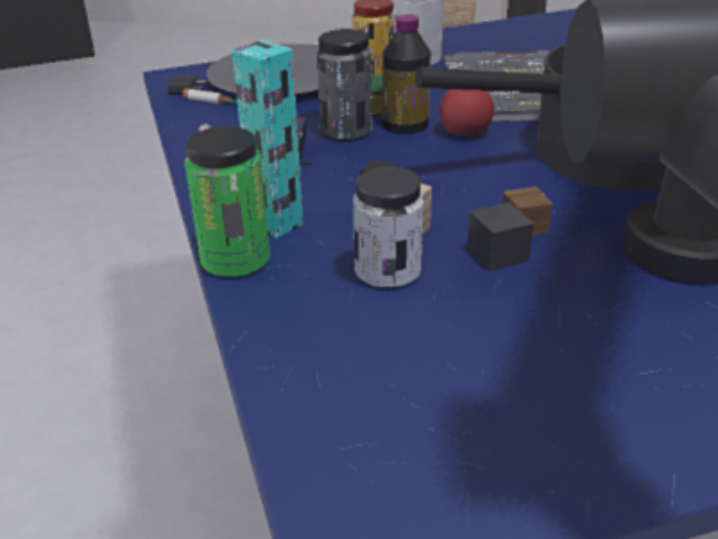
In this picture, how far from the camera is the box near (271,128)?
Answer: 744 mm
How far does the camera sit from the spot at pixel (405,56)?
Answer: 968 mm
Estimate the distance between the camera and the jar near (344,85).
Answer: 962 mm
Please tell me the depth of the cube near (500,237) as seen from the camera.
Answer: 737 mm
